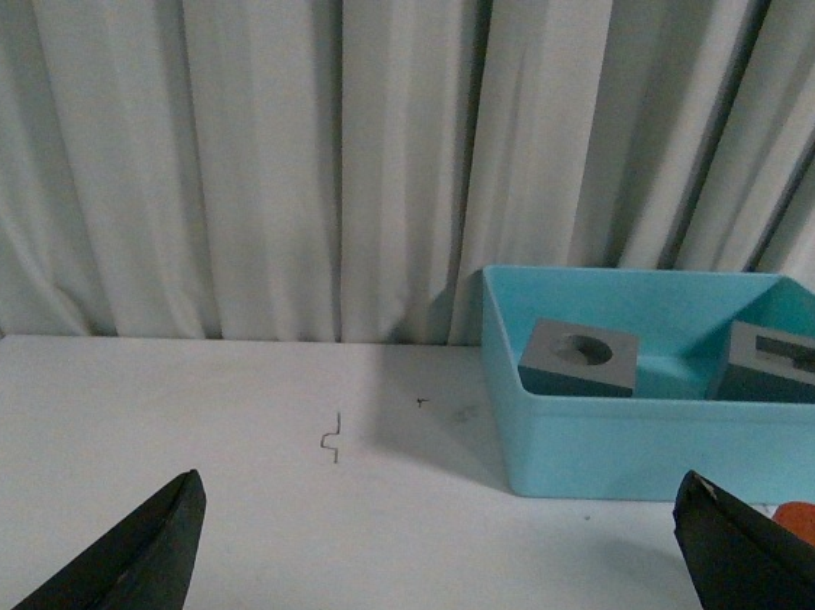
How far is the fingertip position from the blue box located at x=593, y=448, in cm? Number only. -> 35.5
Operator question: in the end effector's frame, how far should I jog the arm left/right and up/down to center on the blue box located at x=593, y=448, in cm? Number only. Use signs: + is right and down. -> [15.1, 19.8]
